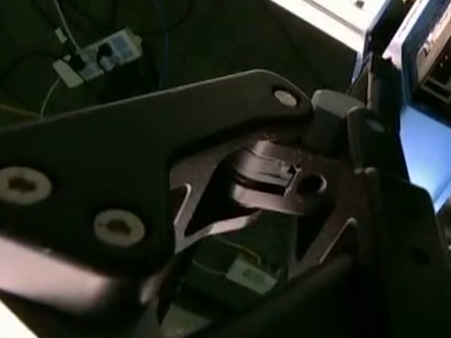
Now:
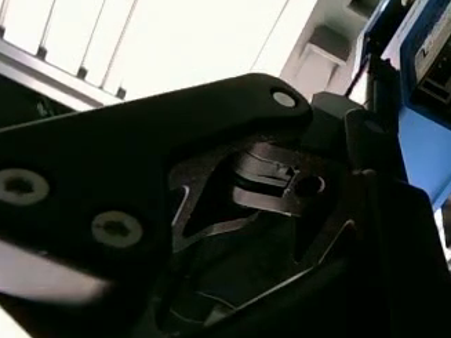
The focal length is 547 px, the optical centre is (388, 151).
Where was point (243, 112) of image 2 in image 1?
on the gripper
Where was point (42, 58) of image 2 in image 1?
out of view
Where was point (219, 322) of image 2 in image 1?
on the gripper
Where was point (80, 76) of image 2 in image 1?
out of view
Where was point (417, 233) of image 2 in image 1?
on the gripper
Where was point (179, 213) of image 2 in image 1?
on the gripper
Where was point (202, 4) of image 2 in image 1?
out of view
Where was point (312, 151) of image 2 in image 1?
moved
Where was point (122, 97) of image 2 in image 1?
out of view
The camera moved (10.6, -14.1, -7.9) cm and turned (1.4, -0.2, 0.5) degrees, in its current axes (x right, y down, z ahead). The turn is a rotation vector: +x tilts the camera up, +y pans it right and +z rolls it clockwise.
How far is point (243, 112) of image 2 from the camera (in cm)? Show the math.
Same point in image 1: it moves with the camera, so can't triangulate
Depth ~ 10.0 cm
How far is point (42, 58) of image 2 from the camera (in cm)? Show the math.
Same point in image 1: out of view, so can't triangulate
Depth ~ 52.3 cm
